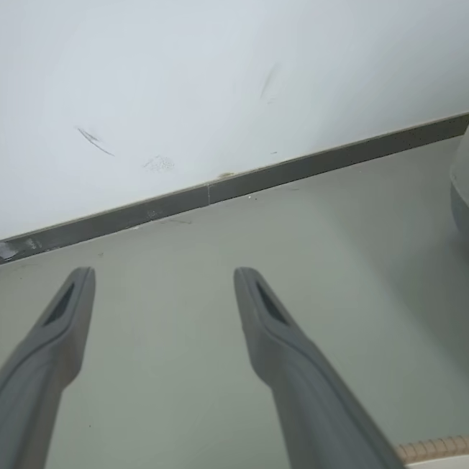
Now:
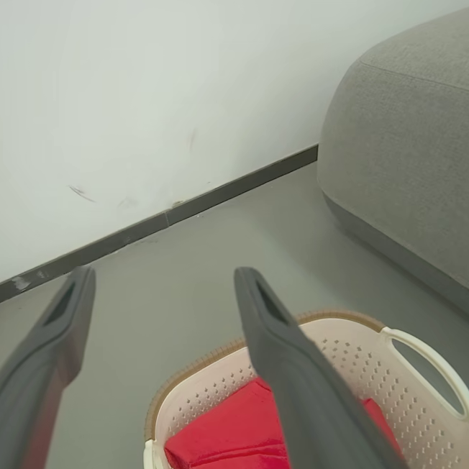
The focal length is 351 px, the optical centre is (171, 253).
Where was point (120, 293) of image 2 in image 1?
[130, 288]
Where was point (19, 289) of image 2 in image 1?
[2, 257]
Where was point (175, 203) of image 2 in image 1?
[224, 173]
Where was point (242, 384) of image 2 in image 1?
out of view
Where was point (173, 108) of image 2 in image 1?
[249, 31]
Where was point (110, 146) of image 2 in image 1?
[145, 76]
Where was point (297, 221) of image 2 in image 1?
[393, 227]
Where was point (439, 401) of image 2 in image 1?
out of view
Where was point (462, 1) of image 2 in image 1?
out of view
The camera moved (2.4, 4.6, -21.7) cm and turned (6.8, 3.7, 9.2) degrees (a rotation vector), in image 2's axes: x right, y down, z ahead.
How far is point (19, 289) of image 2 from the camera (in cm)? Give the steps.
In image 1: (2, 257)
Lens distortion: small
Without the rotation = (2, 257) rotated by (-6.8, -3.7, -9.2) degrees = (-23, 330)
Parallax in x = -23 − 19 = -42 px
Pixels from centre = -23 − 171 = -194 px
Depth = (focal length × move right − pixels from centre × move ahead) / parallax = (351 × 2.4 − (-194) × (-21.7)) / (-42) = (842.4 − 4209.8) / (-42) = -3367.4 / (-42) = 80.2 cm
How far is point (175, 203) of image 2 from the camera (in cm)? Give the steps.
In image 1: (224, 173)
Lens distortion: small
Without the rotation = (224, 173) rotated by (-6.8, -3.7, -9.2) degrees = (190, 211)
Parallax in x = 190 − 175 = 15 px
Pixels from centre = 190 − 171 = 19 px
Depth = (focal length × move right − pixels from centre × move ahead) / parallax = (351 × 2.4 − 19 × (-21.7)) / 15 = (842.4 − (-412.3)) / 15 = 1254.7 / 15 = 83.6 cm
